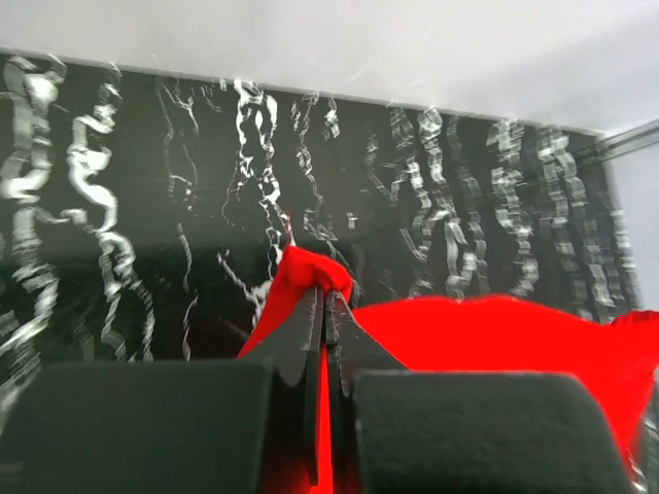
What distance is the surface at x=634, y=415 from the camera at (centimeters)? The depth is 38.5 centimeters.
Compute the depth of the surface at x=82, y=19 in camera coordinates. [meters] The surface at x=82, y=19 sits about 0.272 meters away.
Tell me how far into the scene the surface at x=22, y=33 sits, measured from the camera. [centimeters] I'd estimate 27.8 centimeters.
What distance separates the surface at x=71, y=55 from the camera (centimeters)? It's 30.1 centimeters away.
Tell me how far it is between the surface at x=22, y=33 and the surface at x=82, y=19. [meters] It's about 0.046 meters.
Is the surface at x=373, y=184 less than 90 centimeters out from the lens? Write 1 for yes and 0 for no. 1
